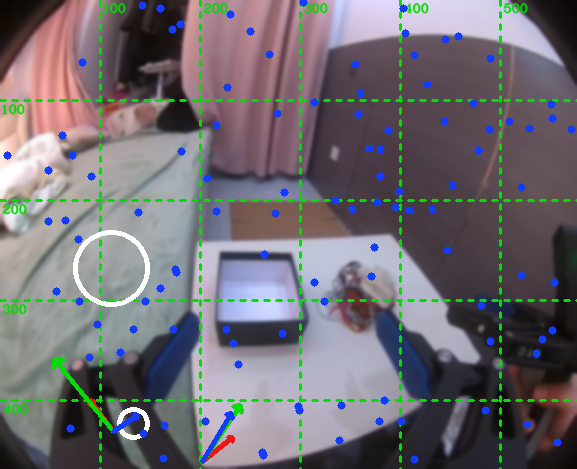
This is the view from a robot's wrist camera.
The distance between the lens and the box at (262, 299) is 12.6 inches.
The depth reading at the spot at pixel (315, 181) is 68.0 inches.
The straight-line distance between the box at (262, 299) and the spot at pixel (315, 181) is 61.1 inches.
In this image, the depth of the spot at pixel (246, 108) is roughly 52.3 inches.
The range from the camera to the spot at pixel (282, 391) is 8.6 inches.
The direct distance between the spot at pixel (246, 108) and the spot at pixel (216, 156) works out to 17.5 inches.
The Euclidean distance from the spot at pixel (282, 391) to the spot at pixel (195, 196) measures 21.1 inches.
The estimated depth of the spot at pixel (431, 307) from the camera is 13.5 inches.
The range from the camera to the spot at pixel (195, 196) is 22.6 inches.
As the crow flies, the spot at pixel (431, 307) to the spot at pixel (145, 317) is 19.0 inches.
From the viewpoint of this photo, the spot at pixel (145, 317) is 10.1 inches away.
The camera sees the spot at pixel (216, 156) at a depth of 61.5 inches.
